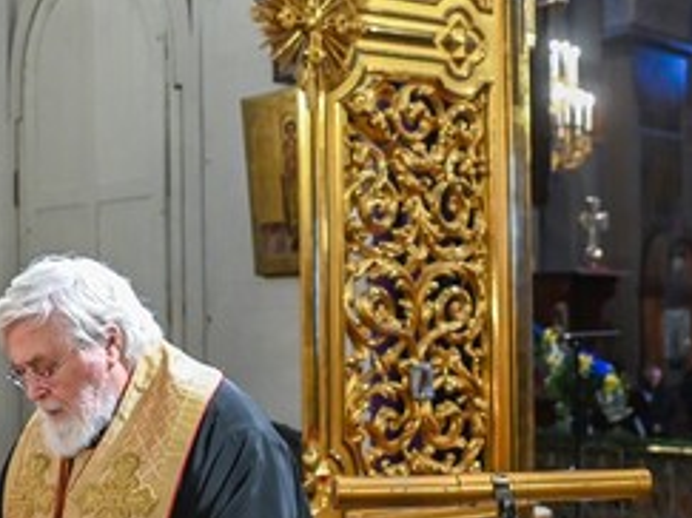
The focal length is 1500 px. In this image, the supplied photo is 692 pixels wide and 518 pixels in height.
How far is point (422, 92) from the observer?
4.54 metres

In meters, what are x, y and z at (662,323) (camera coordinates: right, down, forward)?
(3.88, 0.80, 18.65)

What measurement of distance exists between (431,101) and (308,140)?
54 cm

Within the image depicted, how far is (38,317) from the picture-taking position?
2.76 metres

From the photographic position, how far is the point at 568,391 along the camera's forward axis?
8.17 m

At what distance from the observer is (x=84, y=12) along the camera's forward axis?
6.79 meters

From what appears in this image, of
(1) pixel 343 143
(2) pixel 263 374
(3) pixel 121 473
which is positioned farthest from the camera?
(2) pixel 263 374

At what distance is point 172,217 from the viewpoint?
618 centimetres

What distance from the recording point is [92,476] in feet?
9.38

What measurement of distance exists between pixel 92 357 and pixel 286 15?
1679mm

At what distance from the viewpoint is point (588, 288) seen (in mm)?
11776

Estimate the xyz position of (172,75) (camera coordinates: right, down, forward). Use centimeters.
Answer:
(-72, -76, 625)

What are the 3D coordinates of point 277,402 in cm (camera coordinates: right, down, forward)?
(-25, 53, 552)

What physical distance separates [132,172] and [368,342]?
2.42 meters

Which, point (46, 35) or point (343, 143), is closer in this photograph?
point (343, 143)

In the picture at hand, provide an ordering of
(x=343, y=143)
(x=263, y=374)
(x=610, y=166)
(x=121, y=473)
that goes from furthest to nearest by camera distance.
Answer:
(x=610, y=166)
(x=263, y=374)
(x=343, y=143)
(x=121, y=473)

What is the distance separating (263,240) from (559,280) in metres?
6.24

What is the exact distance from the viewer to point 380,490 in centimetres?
376

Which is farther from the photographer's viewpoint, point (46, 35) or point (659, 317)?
point (659, 317)

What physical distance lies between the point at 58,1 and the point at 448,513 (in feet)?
11.6

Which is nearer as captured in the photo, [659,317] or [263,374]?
[263,374]

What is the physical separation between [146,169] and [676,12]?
1212cm

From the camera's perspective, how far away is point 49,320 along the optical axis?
2.77 meters
